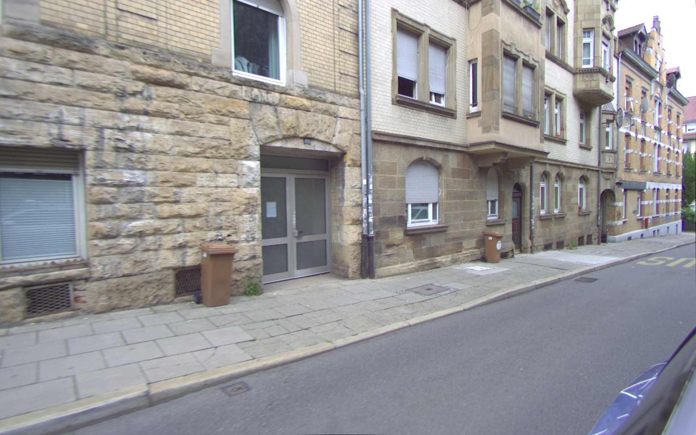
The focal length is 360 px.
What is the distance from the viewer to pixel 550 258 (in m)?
12.0

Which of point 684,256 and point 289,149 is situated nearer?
point 289,149

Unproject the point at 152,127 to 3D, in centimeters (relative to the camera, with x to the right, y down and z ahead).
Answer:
(-281, -122, 529)

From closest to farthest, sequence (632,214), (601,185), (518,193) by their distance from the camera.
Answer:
(518,193) < (601,185) < (632,214)

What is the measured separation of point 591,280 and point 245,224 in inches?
342

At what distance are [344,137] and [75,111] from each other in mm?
4629

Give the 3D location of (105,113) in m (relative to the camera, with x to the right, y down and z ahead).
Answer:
(-3.25, -1.31, 4.91)

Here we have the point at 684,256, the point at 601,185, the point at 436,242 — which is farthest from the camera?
the point at 601,185

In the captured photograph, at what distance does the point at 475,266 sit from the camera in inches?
392

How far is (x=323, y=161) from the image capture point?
844 centimetres

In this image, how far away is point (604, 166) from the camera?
18802 mm

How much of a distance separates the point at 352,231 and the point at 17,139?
5.61m

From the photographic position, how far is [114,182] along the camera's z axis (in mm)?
4984

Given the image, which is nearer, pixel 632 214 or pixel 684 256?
pixel 684 256

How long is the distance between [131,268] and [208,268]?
3.41 feet

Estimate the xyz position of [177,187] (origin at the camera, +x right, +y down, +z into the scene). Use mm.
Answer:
(-2574, -386, 5568)

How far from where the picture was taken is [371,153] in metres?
8.01

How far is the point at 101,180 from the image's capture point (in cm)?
489

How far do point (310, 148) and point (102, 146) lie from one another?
11.5ft

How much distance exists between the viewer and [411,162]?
921 cm

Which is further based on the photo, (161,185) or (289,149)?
(289,149)

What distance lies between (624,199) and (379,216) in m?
21.0

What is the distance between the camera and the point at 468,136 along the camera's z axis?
416 inches
